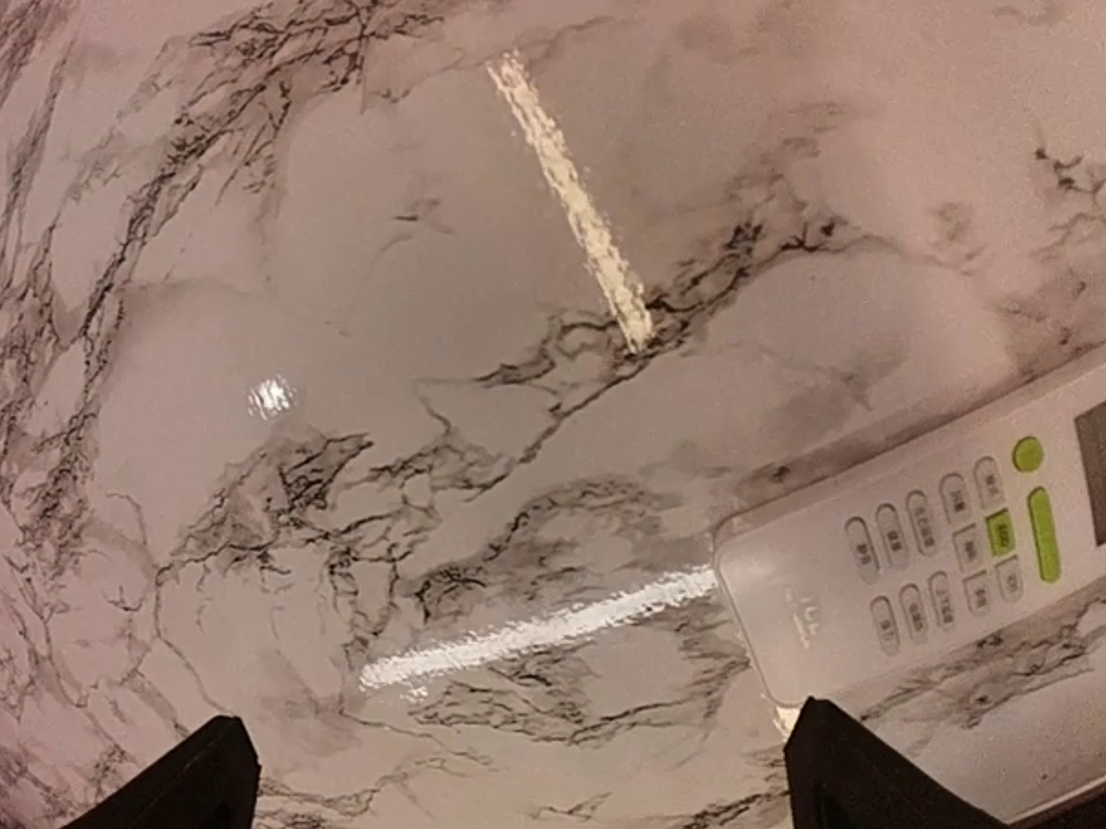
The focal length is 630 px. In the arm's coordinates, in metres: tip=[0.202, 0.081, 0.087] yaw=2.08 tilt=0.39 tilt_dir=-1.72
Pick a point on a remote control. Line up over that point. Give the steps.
Remote control: pixel (929, 547)
Going straight down, the gripper lands at: (610, 554)
Error right in the picture ≈ 0.082 m
Error up in the picture ≈ 0.015 m
Picture right, in the arm's axes = (cos(yaw), sin(yaw)) = (cos(2.08), sin(2.08)) = (-0.487, 0.873)
Picture up, in the arm's axes = (-sin(yaw), cos(yaw)) = (-0.873, -0.487)
Move = error right * picture right + error up * picture up = 0.082 * (-0.487, 0.873) + 0.015 * (-0.873, -0.487) = (-0.053, 0.064) m
Target = tip + move = (0.202, 0.081) + (-0.053, 0.064) = (0.149, 0.145) m
Distance to move = sqrt((-0.053)^2 + 0.064^2) = 0.083 m
Lined up to begin with (within 0.02 m)? 0.083 >= 0.02, so no
